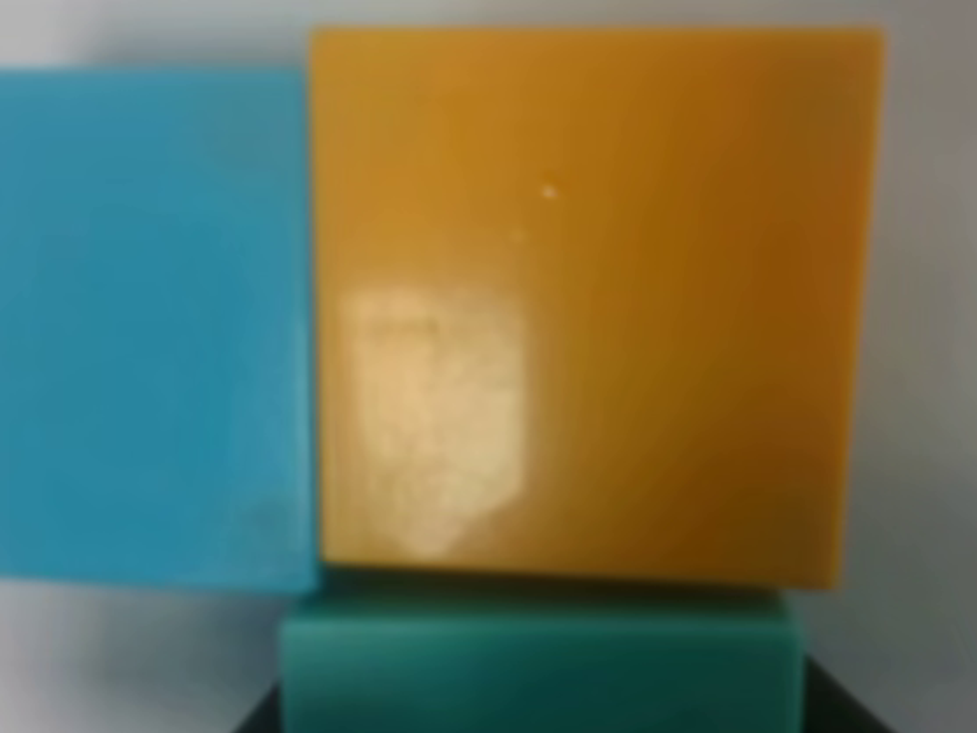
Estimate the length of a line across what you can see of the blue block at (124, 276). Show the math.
Actual span ≈ 3.8 cm
Edge pixels: (124, 72), (124, 583)
Apparent span = 583 - 72 = 511 px
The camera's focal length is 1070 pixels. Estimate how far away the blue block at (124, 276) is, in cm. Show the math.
Distance = focal length · actual span / apparent span = 1070 · 3.8 / 511 = 8.0 cm
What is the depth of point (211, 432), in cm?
8.1
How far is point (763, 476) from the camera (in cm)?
7.8
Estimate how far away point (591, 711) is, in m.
0.082
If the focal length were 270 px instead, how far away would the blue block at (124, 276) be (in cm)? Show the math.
Distance = focal length · actual span / apparent span = 270 · 3.8 / 511 = 2.0 cm
